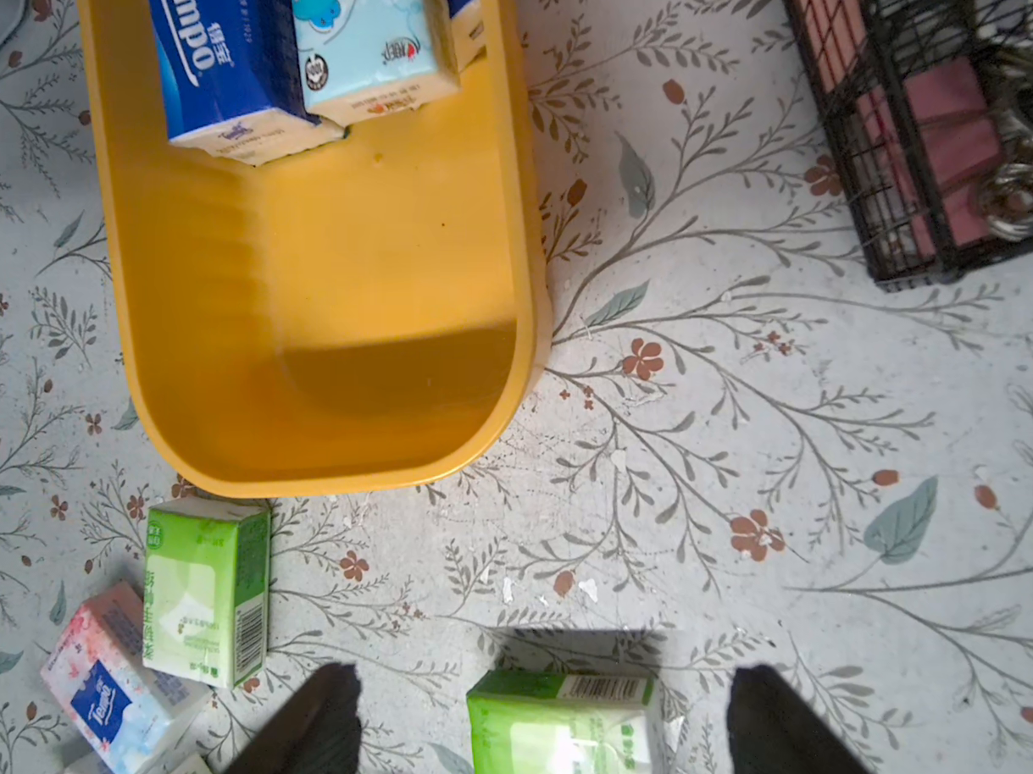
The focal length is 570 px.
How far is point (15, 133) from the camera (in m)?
0.325
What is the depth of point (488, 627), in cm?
25.5
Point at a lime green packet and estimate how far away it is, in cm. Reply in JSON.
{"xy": [568, 759], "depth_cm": 21.5}
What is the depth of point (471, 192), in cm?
24.3
